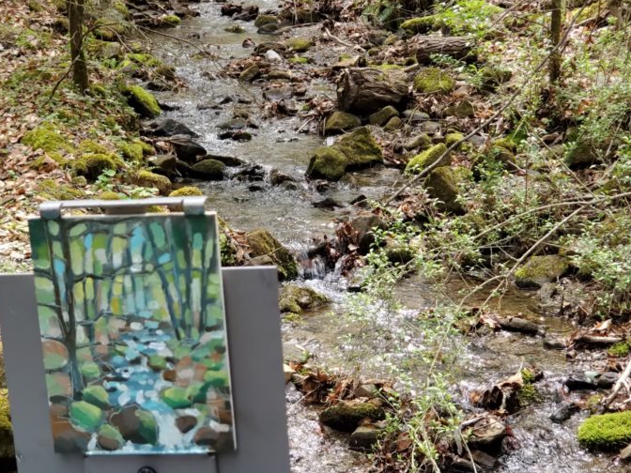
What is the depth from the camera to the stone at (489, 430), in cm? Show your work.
Edge pixels: (467, 434), (507, 434)
Actual size across the line of sight ≈ 26.3 cm
Apparent size = 507 - 467 = 40 px
Focal length ≈ 940 px
Depth = focal length × actual size / apparent size = 940 × 26.3 / 40 = 618.0 cm
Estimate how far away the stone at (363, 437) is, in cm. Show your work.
Edge pixels: (348, 437), (379, 437)
Actual size across the line of sight ≈ 20.9 cm
Apparent size = 379 - 348 = 31 px
Depth = focal length × actual size / apparent size = 940 × 20.9 / 31 = 633.7 cm
